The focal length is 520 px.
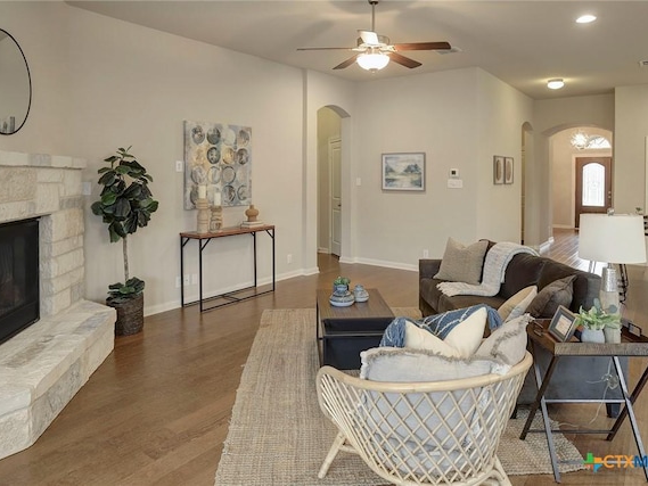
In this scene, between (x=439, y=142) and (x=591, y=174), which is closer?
(x=439, y=142)

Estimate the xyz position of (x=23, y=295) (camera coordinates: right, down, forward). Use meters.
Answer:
(-2.09, 0.36, 3.58)

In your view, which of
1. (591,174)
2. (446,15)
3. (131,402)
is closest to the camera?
(131,402)

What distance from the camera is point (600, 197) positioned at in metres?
14.4

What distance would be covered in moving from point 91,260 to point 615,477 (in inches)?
166

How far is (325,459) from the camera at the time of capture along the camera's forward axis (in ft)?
8.06

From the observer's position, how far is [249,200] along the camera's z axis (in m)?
6.33

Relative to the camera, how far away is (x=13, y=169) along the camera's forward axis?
10.6 ft

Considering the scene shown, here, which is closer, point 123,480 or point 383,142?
point 123,480

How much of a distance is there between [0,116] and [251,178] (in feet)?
10.5

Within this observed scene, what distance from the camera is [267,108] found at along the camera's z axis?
21.4ft

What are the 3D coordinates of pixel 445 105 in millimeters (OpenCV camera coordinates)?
(1707, -1931, 7326)

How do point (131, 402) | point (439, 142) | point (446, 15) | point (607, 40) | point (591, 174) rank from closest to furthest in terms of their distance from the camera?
point (131, 402) → point (446, 15) → point (607, 40) → point (439, 142) → point (591, 174)

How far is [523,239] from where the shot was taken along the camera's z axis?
10.6 m

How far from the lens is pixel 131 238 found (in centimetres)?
502

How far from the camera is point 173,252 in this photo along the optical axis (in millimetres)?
5451

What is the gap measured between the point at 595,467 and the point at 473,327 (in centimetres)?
103

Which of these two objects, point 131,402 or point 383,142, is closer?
point 131,402

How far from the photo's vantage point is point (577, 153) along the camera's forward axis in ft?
47.8

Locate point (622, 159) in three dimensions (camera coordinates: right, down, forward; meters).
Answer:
(4.90, -1.36, 8.63)

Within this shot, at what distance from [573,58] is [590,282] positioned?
4602mm

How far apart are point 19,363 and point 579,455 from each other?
299cm

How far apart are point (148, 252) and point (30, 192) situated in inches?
70.8
